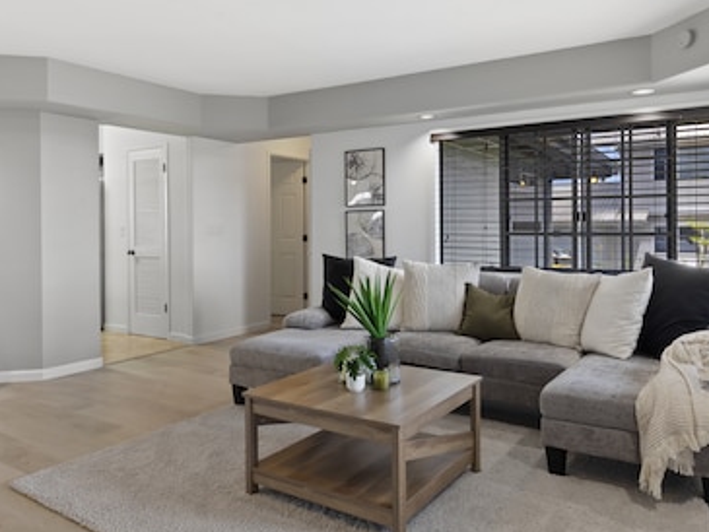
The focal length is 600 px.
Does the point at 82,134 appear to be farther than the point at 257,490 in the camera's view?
Yes

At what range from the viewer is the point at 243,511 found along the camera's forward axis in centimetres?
263

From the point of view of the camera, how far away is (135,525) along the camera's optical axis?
253cm

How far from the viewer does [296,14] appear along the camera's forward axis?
134 inches

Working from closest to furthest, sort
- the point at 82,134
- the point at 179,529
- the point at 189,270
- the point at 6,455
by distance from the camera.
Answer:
the point at 179,529, the point at 6,455, the point at 82,134, the point at 189,270

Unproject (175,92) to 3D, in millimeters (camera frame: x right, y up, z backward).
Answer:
(-1577, 1546, -5273)

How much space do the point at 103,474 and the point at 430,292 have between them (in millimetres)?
2311

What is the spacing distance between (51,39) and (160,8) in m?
1.02

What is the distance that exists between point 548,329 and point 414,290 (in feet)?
3.26

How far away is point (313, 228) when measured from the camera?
6121mm

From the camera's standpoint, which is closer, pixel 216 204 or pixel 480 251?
pixel 480 251

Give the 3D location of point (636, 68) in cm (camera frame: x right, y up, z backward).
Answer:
(184, 129, -381)

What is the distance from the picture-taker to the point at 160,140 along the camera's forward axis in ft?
20.8

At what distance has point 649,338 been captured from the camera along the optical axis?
3.48 meters

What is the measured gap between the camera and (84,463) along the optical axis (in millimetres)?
3170

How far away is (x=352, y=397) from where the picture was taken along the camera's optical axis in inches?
108

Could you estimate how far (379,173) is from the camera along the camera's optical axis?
5.60m

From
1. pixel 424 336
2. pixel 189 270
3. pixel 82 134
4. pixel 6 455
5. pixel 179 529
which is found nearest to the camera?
pixel 179 529

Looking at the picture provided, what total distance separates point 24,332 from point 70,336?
35cm

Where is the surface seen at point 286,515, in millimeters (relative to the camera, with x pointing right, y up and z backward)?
(-278, -1025, -2579)

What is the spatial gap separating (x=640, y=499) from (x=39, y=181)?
4.55 metres

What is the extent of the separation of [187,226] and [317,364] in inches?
122

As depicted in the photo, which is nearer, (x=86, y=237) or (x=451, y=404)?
(x=451, y=404)
